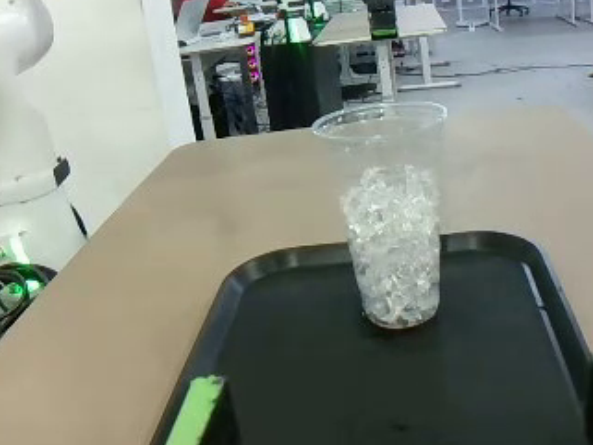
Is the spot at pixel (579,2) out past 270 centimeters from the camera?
Yes
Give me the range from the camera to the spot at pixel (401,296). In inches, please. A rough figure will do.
Approx. 18 inches
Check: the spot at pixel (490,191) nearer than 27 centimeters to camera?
No
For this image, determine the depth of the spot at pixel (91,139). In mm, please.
Approx. 1950 millimeters
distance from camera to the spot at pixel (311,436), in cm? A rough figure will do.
Approx. 37 centimeters
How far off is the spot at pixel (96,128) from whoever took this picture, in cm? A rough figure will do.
Approx. 193 centimeters
